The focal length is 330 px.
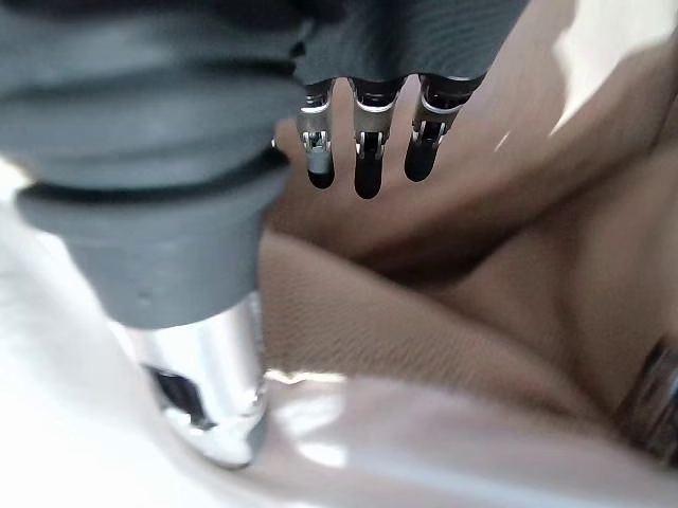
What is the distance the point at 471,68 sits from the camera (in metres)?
0.08

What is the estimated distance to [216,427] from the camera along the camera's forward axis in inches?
3.54

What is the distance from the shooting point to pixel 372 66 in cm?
7.9

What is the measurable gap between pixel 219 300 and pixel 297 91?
0.132ft

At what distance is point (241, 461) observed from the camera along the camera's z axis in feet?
0.32

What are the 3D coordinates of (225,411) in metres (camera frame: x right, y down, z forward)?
(-0.025, 0.036, 0.086)

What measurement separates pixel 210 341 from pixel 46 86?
48 millimetres

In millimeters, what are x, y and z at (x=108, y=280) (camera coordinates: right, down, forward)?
(-38, 2, 59)

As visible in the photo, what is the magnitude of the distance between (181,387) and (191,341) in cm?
1.7

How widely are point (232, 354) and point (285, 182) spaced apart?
4.0 centimetres

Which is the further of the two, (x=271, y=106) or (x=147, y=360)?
(x=147, y=360)

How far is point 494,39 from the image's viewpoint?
73 millimetres

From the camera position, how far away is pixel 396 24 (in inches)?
2.72

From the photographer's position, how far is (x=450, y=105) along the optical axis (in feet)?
0.37

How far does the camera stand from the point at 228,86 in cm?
4.6

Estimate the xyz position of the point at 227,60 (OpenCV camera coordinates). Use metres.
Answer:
(-0.013, -0.029, 0.046)

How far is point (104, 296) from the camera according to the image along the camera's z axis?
0.204ft

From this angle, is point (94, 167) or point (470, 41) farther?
point (470, 41)

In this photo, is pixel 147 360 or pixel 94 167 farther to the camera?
pixel 147 360

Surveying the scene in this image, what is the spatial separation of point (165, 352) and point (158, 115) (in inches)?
1.82
